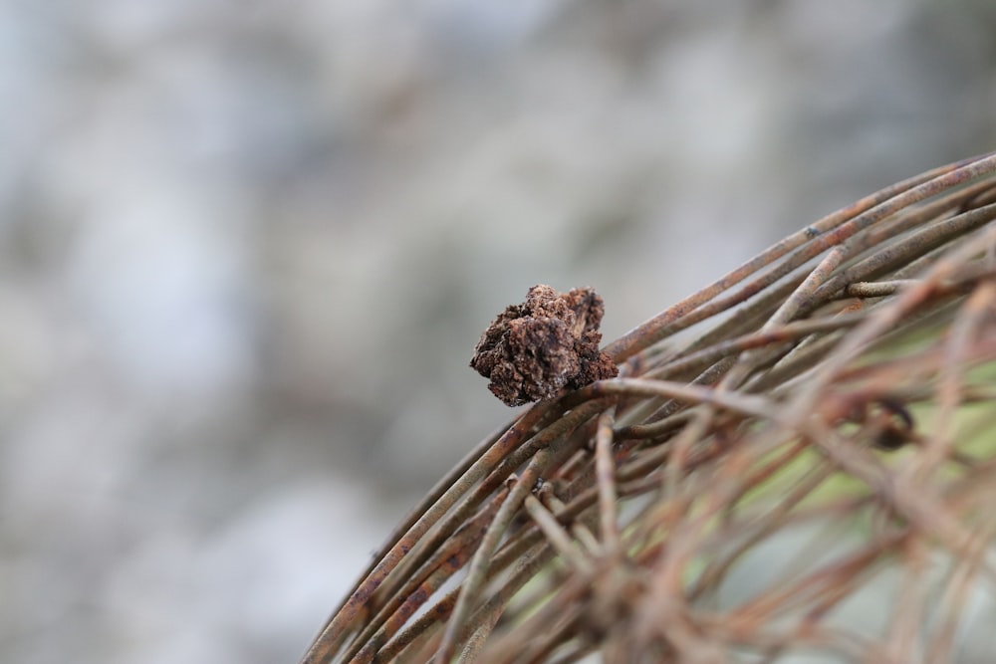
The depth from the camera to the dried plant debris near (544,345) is 11cm.
